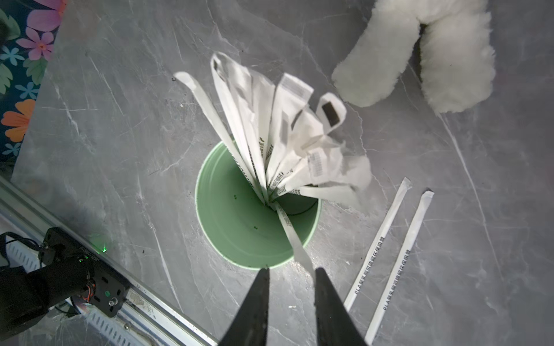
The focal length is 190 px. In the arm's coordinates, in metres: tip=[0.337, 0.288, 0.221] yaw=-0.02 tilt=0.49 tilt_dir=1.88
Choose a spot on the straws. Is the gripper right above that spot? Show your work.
Straws: at (254, 120)
Spot straight below the gripper: (287, 279)
Offset right in the image ≈ -0.017 m
Offset up in the image ≈ 0.075 m
Image right, in the arm's axes = (cos(yaw), sin(yaw)) = (cos(-0.02), sin(-0.02)) = (1.000, -0.020)
Image up, in the arm's axes = (-sin(yaw), cos(yaw)) = (0.020, 1.000)
Move = offset right × image right + offset up × image up = -0.017 × (1.000, -0.020) + 0.075 × (0.020, 1.000) = (-0.016, 0.075) m
New position = tip + move = (0.337, 0.288) + (-0.016, 0.075) = (0.321, 0.363) m
Length of the move = √((-0.016)² + 0.075²) = 0.077 m
Lined up (within 0.02 m)? 0.077 ≥ 0.02, so no
